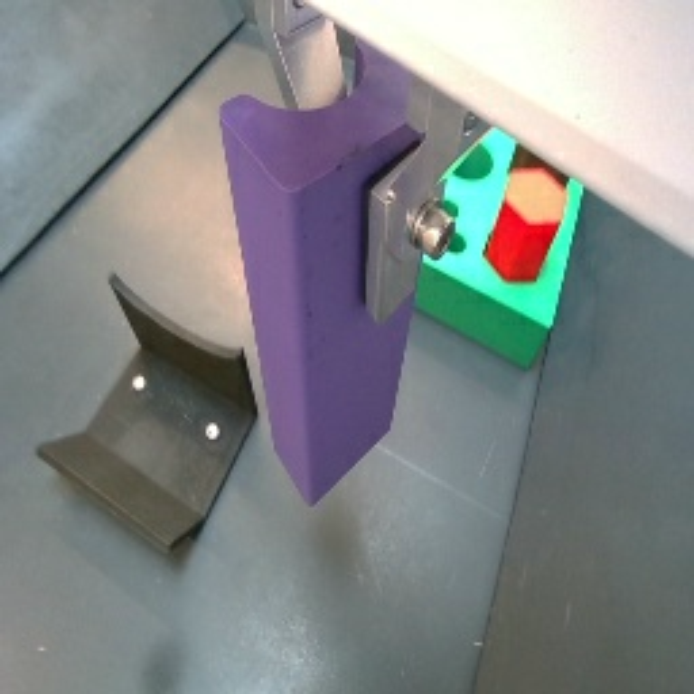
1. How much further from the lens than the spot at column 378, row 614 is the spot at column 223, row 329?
100 mm.
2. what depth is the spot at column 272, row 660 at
280 mm.
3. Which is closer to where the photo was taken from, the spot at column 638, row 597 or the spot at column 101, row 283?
The spot at column 638, row 597.
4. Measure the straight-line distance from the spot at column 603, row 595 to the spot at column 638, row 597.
18 mm.
